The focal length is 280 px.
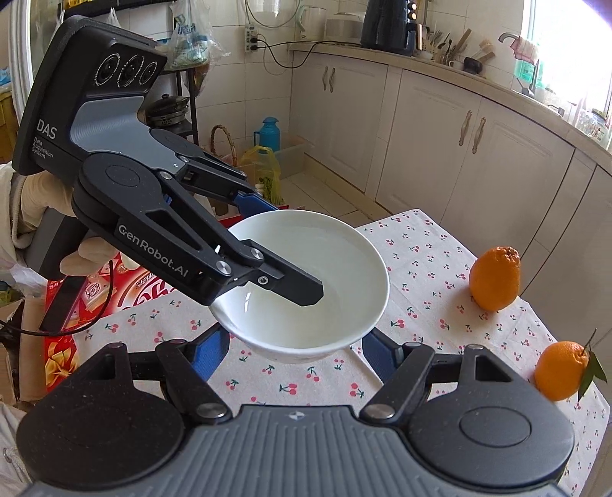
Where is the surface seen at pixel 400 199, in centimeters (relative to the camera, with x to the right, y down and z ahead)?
(48.0, -29.0, 123.1)

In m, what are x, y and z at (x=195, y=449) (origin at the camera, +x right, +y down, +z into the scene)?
(-0.019, 0.035, 0.042)

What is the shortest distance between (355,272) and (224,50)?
3.941 feet

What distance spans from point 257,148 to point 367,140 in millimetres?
529

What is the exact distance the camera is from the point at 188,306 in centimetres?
32.1

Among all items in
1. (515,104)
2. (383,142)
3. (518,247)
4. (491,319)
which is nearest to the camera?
(491,319)

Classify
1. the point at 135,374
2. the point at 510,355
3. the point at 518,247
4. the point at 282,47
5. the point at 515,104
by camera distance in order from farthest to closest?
the point at 282,47 → the point at 518,247 → the point at 515,104 → the point at 510,355 → the point at 135,374

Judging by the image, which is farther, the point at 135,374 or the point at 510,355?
the point at 510,355

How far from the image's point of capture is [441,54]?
3.406 ft

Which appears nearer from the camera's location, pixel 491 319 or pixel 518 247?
pixel 491 319

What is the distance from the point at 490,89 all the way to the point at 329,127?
0.965 meters

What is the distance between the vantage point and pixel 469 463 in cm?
3.4

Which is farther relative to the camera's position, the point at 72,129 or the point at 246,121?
the point at 246,121

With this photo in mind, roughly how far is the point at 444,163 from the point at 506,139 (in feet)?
0.960

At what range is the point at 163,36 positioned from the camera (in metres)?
0.988

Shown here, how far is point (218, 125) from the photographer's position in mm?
1403

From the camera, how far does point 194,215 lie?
12.0cm

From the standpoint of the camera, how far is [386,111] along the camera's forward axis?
3.579ft

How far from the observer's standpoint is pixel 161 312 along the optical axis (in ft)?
1.013

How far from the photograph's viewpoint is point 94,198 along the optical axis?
8.6 cm

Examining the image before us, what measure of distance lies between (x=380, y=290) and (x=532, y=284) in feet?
3.322

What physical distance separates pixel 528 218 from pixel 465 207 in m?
0.273

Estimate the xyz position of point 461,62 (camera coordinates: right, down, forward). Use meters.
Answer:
(0.838, -1.011, 0.993)
